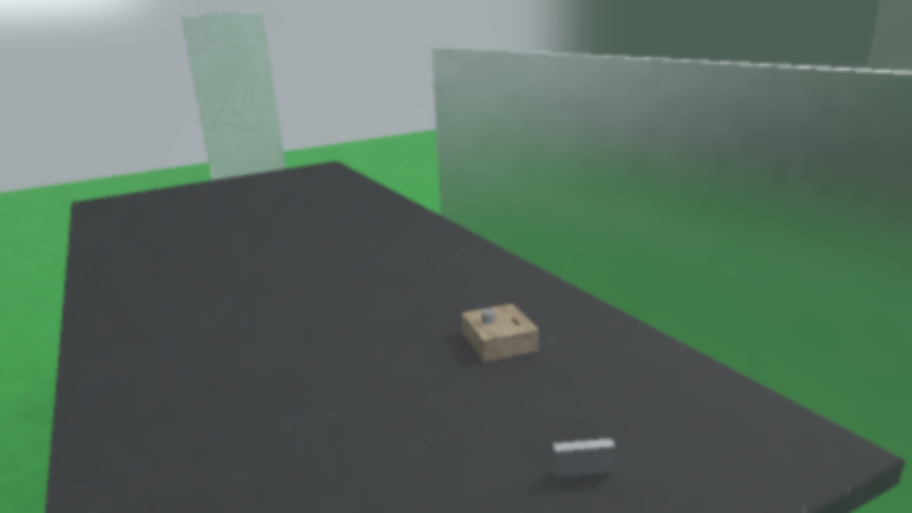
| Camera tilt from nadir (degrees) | 69 |
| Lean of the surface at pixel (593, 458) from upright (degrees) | 1 |
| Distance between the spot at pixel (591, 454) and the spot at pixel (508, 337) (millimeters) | 215 |
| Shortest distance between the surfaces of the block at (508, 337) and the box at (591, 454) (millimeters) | 199 |
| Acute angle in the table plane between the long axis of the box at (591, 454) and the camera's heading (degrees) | 85 |
